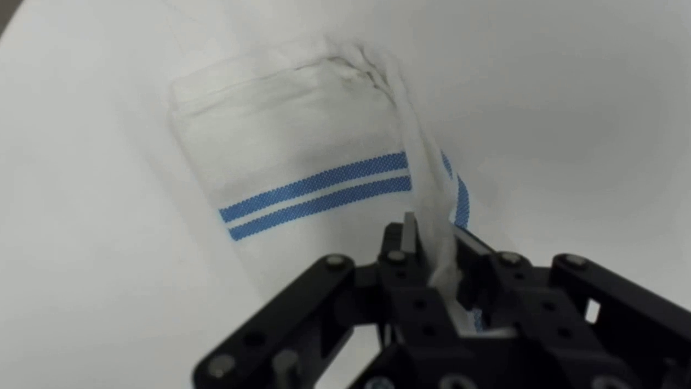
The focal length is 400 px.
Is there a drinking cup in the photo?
No, there isn't.

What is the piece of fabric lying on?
The fabric is lying on a plain white surface.

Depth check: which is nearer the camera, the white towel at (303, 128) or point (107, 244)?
the white towel at (303, 128)

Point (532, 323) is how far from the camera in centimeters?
9.3cm

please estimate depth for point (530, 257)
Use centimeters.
25.9cm

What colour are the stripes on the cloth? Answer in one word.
Blue

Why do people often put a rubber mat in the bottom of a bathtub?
It helps stop people from slipping when the tub is wet.

